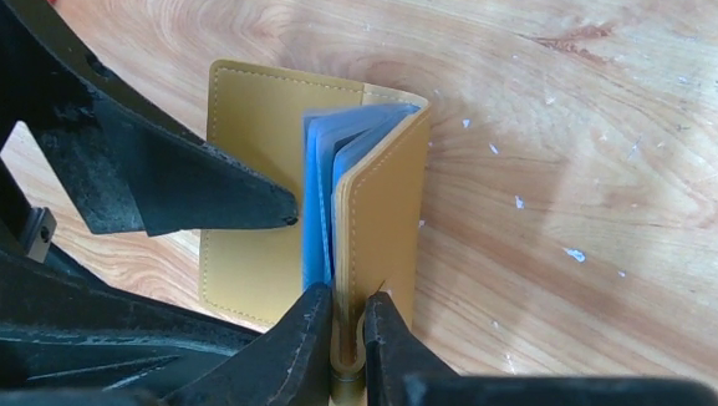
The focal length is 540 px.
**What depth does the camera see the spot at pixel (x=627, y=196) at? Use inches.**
~6.7 in

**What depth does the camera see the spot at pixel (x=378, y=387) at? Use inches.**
~3.1 in

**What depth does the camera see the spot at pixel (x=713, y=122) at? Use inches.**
~6.2 in

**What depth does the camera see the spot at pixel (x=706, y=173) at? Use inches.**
~6.2 in

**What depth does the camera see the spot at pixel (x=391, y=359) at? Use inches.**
~3.5 in

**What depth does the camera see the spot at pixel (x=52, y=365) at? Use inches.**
~5.0 in

